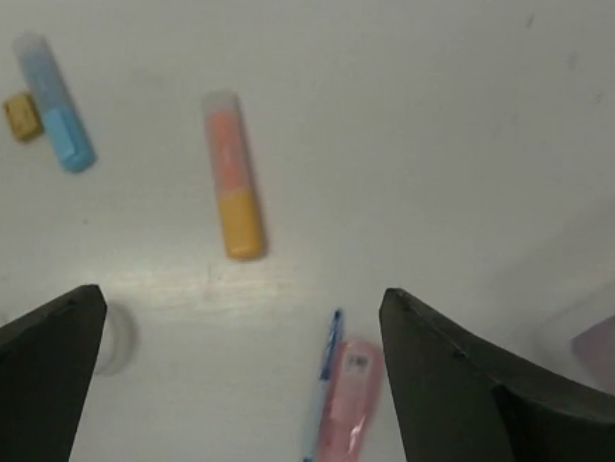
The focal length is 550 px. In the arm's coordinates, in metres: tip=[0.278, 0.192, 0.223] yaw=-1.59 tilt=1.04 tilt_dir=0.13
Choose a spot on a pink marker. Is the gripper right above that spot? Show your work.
Pink marker: pixel (347, 410)
Spot straight below the gripper: (335, 307)
Gap right in the image: about 0.007 m
Gap up in the image: about -0.062 m
Image right, in the arm's axes = (cos(yaw), sin(yaw)) = (cos(-1.59), sin(-1.59)) = (-0.019, -1.000)
Image up, in the arm's axes = (-sin(yaw), cos(yaw)) = (1.000, -0.019)
Move = gap right * image right + gap up * image up = 0.007 * (-0.019, -1.000) + (-0.062) * (1.000, -0.019) = (-0.062, -0.006) m
Target = tip + move = (0.278, 0.192) + (-0.062, -0.006) = (0.216, 0.186) m
Distance to move = sqrt((-0.062)^2 + (-0.006)^2) = 0.062 m
Lined up (within 0.02 m)? 0.062 >= 0.02, so no
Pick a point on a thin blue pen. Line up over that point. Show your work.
Thin blue pen: pixel (312, 424)
Spot straight below the gripper: (335, 307)
Gap right in the image: about -0.016 m
Gap up in the image: about -0.073 m
Image right, in the arm's axes = (cos(yaw), sin(yaw)) = (cos(-1.59), sin(-1.59)) = (-0.019, -1.000)
Image up, in the arm's axes = (-sin(yaw), cos(yaw)) = (1.000, -0.019)
Move = gap right * image right + gap up * image up = -0.016 * (-0.019, -1.000) + (-0.073) * (1.000, -0.019) = (-0.073, 0.017) m
Target = tip + move = (0.278, 0.192) + (-0.073, 0.017) = (0.205, 0.209) m
Distance to move = sqrt((-0.073)^2 + 0.017^2) = 0.075 m
Lined up before moving (within 0.02 m)? 0.075 >= 0.02, so no
